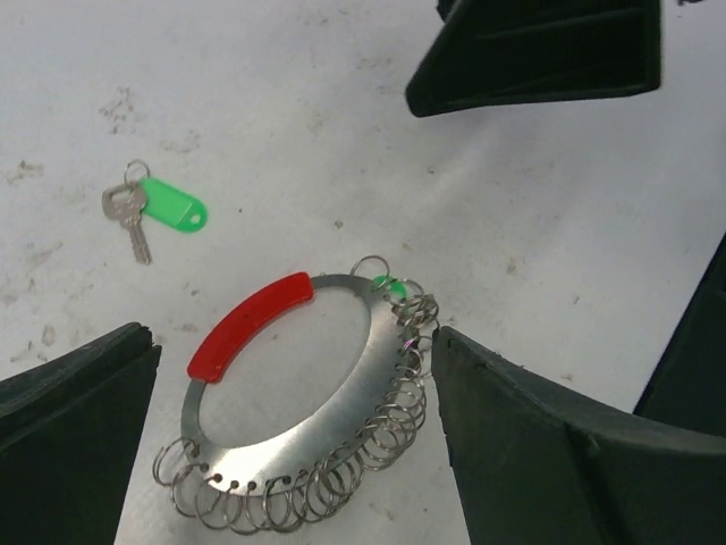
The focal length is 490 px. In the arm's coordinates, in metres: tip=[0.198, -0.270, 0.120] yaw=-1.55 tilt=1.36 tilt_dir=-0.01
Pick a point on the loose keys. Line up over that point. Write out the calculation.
Loose keys: pixel (126, 216)
Spot straight below the gripper: (268, 410)
Gap right in the image ≈ -0.086 m
Gap up in the image ≈ 0.105 m
Image right, in the arm's axes = (cos(yaw), sin(yaw)) = (cos(-1.55), sin(-1.55)) = (0.021, -1.000)
Image up, in the arm's axes = (-sin(yaw), cos(yaw)) = (1.000, 0.021)
Move = gap right * image right + gap up * image up = -0.086 * (0.021, -1.000) + 0.105 * (1.000, 0.021) = (0.103, 0.088) m
New position = tip + move = (0.198, -0.270) + (0.103, 0.088) = (0.301, -0.182) m
Length of the move = sqrt(0.103^2 + 0.088^2) = 0.135 m
Lined up already (within 0.02 m)? 0.135 >= 0.02, so no
